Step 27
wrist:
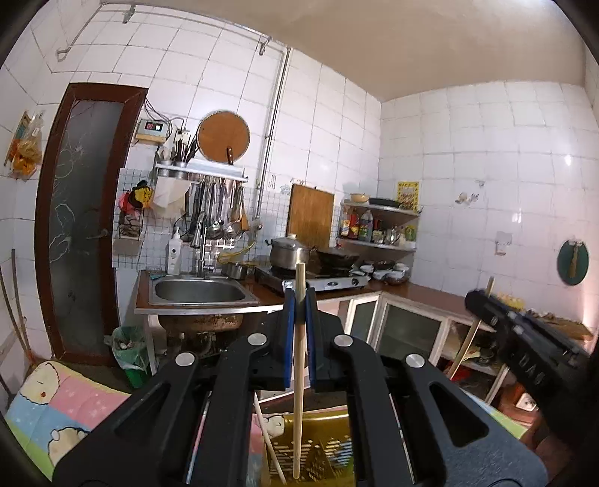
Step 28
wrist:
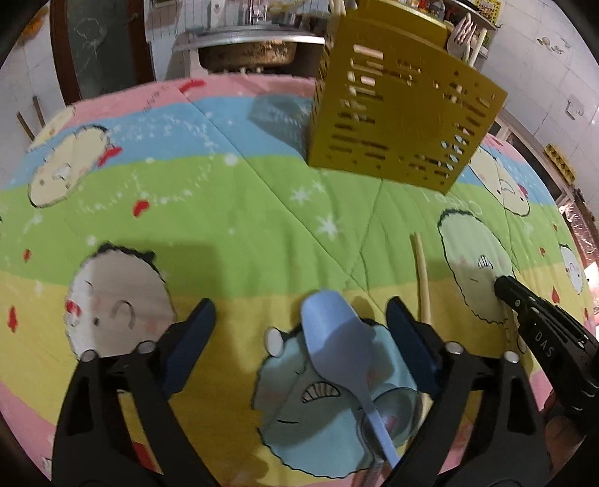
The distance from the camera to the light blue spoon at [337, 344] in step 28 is 0.1 m.
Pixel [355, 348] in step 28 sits 0.1 m from the camera.
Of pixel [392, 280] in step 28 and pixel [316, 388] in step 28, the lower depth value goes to pixel [316, 388] in step 28.
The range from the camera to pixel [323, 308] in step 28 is 0.1 m.
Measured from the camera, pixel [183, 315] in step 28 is 0.1 m away.
